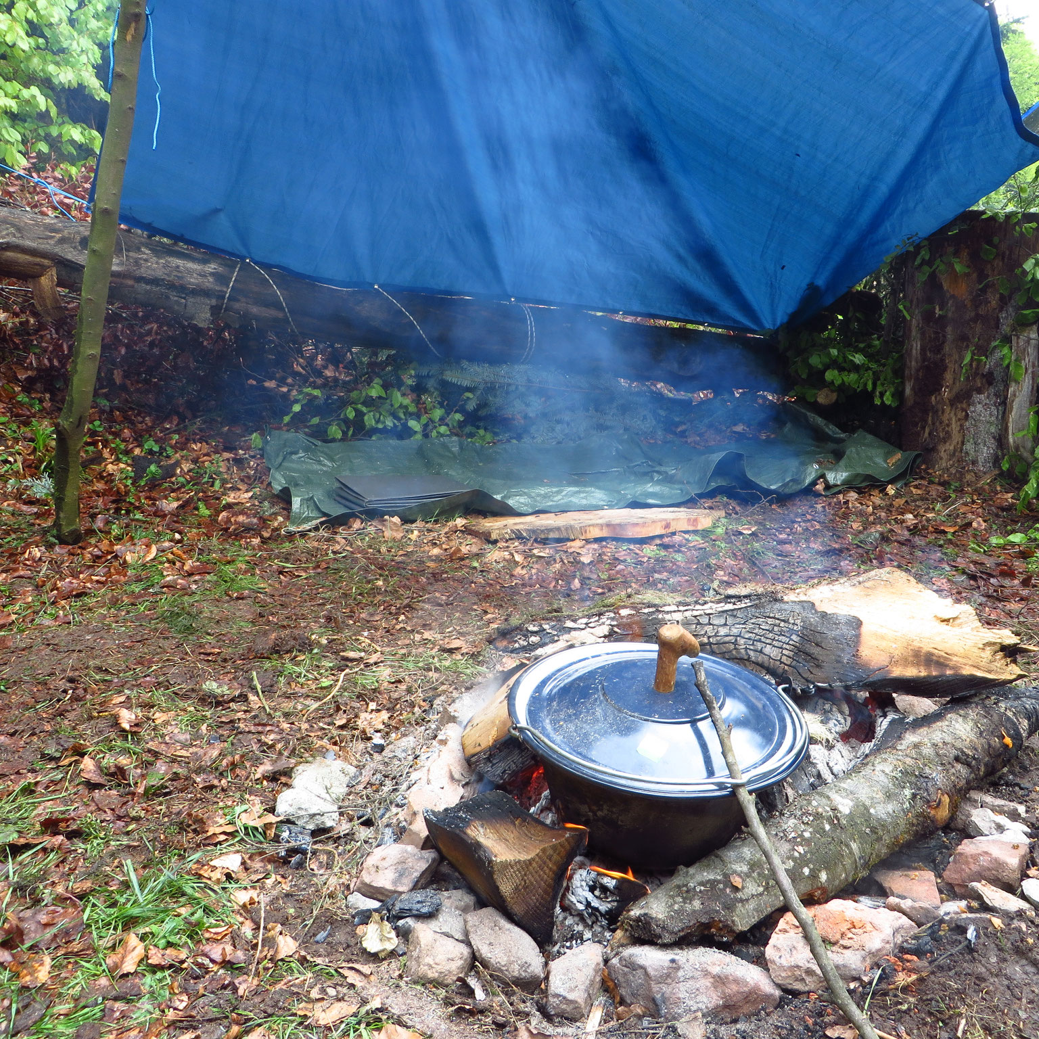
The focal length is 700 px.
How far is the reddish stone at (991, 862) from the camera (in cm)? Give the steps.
Edges: (945, 869), (1027, 861)
Actual size ≈ 23.2 cm
Apparent size = √((1027 − 945)² + (869 − 861)²) = 82 px
Depth = focal length × actual size ÷ apparent size = 700 × 23.2 ÷ 82 = 198.0 cm
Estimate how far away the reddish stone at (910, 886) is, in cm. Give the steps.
Edges: (870, 874), (938, 889)
Actual size ≈ 19.5 cm
Apparent size = √((938 − 870)² + (889 − 874)²) = 70 px
Depth = focal length × actual size ÷ apparent size = 700 × 19.5 ÷ 70 = 195.0 cm
